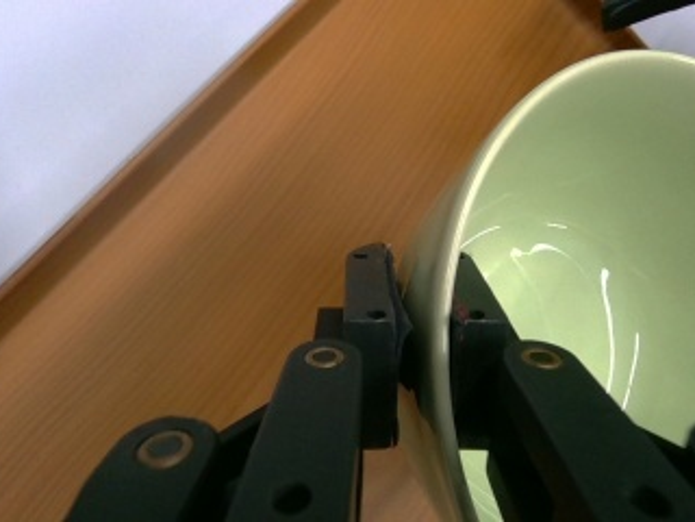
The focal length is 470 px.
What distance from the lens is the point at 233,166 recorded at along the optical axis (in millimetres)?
170

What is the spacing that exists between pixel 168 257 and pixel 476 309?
0.117 metres

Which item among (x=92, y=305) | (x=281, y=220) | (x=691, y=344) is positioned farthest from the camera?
(x=281, y=220)

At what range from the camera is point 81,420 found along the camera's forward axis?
144 millimetres

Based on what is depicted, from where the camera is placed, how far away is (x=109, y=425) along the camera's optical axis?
0.146 meters

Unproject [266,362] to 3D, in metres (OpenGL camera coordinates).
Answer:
(-0.028, -0.035, -0.164)

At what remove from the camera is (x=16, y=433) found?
13.8 centimetres

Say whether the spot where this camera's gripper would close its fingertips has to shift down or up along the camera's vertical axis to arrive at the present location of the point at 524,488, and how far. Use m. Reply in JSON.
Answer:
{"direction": "down", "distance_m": 0.024}

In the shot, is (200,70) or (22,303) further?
(200,70)

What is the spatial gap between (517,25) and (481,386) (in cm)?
20.9

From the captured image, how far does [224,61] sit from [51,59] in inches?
2.22

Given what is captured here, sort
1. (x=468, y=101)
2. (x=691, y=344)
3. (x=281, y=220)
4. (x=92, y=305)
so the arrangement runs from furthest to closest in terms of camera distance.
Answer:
(x=468, y=101) → (x=281, y=220) → (x=92, y=305) → (x=691, y=344)

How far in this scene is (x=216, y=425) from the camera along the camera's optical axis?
15.6 centimetres

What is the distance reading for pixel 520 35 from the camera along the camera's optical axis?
222mm

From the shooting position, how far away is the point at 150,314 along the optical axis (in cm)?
15.4

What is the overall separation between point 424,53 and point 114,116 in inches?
5.00

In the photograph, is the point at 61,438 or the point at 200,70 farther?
the point at 200,70

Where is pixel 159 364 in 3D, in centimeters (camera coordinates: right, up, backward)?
(-6.0, -3.3, -15.3)

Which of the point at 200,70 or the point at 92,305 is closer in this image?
the point at 92,305

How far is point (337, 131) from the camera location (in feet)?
0.607

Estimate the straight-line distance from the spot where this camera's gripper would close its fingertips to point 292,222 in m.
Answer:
0.072

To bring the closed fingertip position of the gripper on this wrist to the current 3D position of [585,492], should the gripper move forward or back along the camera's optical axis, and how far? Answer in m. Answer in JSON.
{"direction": "back", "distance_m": 0.068}

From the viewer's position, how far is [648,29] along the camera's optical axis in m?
0.256

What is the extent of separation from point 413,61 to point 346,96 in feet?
0.121

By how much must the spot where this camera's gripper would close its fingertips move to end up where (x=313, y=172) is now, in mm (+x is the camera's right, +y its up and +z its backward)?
(-25, 41, -66)

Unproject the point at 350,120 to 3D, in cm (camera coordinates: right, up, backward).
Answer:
(0.1, 5.6, -18.8)

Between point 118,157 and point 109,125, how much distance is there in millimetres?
12
